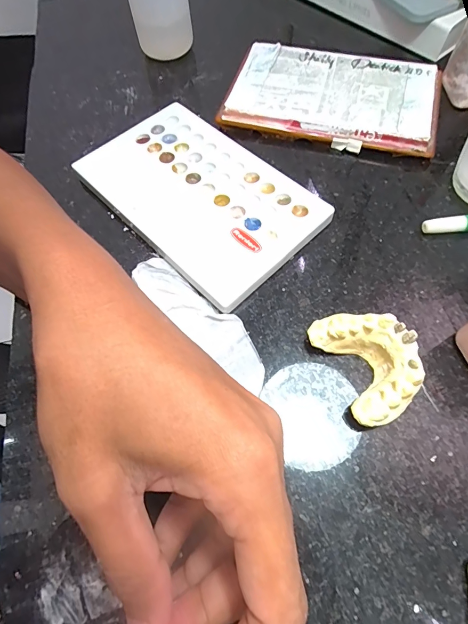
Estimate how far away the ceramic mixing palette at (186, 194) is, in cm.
22.9
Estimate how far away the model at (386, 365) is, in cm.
16.9
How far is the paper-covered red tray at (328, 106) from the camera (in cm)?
25.9
